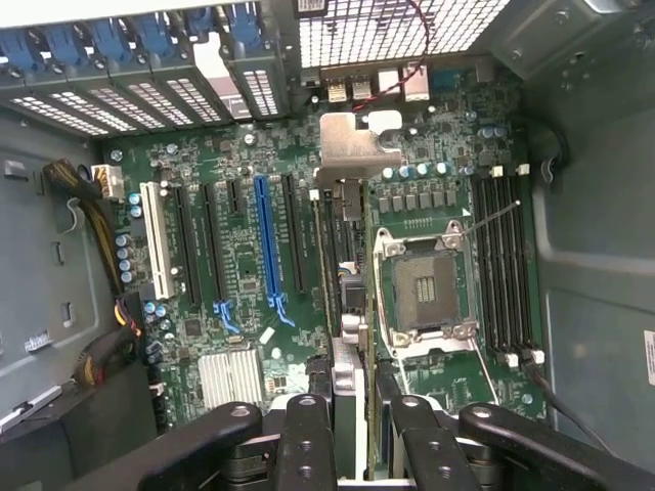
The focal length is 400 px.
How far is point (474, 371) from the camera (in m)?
0.32
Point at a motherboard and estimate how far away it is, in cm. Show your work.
Position in the image: (247, 260)
Edges: (138, 293), (534, 240)
Size in pixels = sqrt((534 - 138)^2 + (293 - 240)^2) = 400 px
True size: about 30.8 cm
Depth = focal length * true size / size in pixels = 400 * 30.8 / 400 = 30.8 cm
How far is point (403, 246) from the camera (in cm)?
30.8
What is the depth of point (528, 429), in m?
0.10
